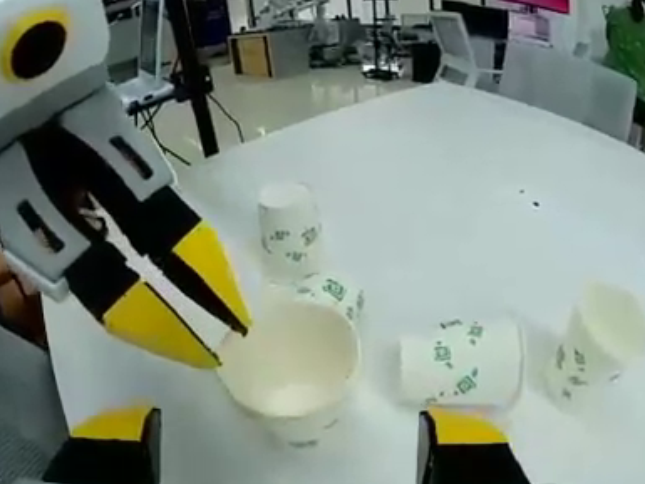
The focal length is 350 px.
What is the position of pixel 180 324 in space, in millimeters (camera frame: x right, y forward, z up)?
(-53, 123, -31)

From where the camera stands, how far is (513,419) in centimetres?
21.5

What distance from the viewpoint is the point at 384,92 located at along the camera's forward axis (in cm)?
358.9

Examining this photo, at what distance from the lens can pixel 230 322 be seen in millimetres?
146

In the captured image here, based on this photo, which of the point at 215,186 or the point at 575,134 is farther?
the point at 575,134

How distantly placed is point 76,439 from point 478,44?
4.179 m

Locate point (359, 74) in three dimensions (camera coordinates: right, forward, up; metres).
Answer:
(0.547, 4.436, 2.293)

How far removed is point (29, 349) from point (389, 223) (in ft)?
1.437

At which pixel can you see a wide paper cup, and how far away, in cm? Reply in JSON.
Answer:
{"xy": [288, 374], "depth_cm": 20.6}

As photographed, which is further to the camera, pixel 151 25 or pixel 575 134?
pixel 575 134

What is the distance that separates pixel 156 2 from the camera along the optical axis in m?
0.438

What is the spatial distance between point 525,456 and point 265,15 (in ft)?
18.332

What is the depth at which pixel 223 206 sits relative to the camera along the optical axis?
47.7 cm

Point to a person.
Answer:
[627,46]

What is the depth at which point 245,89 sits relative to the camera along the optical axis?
416.5cm

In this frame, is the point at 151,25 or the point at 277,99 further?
the point at 277,99

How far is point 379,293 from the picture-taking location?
33.1cm

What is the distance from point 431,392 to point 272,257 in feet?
0.649

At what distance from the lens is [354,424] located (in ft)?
0.750
